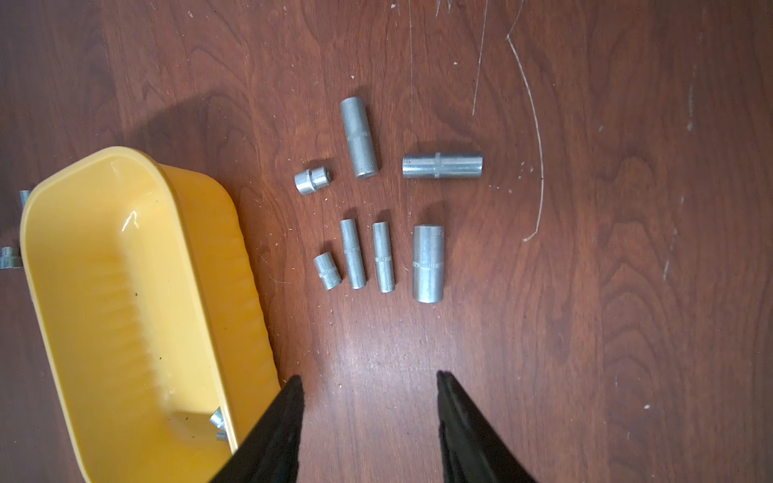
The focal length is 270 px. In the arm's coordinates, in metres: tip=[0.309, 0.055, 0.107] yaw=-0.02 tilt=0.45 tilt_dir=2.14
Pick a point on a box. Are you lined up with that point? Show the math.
Box: pixel (104, 292)
Spot straight below the gripper: (414, 302)
Gap right in the picture ≈ -0.278 m
Gap up in the picture ≈ -0.012 m, after correcting for the viewing angle (in raw pixels, the point is above the landing spot)
Picture right, in the arm's axes = (cos(yaw), sin(yaw)) = (cos(-0.02), sin(-0.02)) = (1.000, -0.020)
Picture up, in the arm's axes = (-sin(yaw), cos(yaw)) = (0.020, 1.000)
Move = gap right × picture right + gap up × picture up = -0.278 × (1.000, -0.020) + (-0.012) × (0.020, 1.000) = (-0.278, -0.006) m
New position = tip + move = (0.309, 0.055) + (-0.278, -0.006) = (0.031, 0.049) m
Distance to move = √((-0.278)² + (-0.006)²) = 0.278 m
Lined up (within 0.02 m)? 0.278 ≥ 0.02, so no
